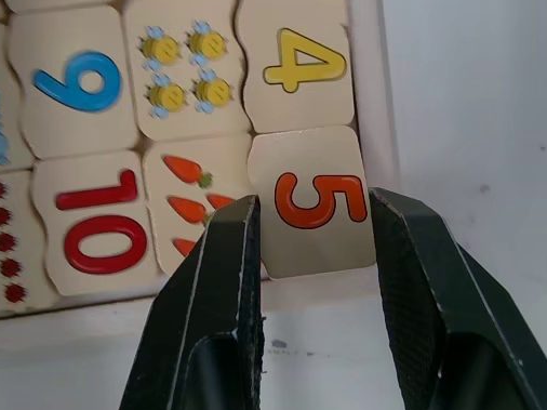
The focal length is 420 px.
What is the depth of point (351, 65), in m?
0.110
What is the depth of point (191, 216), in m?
0.109
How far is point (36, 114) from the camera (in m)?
0.104
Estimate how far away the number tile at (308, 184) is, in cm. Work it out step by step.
True size ≈ 3.7 cm
Edges: (301, 131), (320, 272)
Size in the image = √((320 − 301)² + (272 − 131)²) = 142 px
Distance = focal length × true size / size in the image = 420 × 3.7 / 142 = 10.9 cm
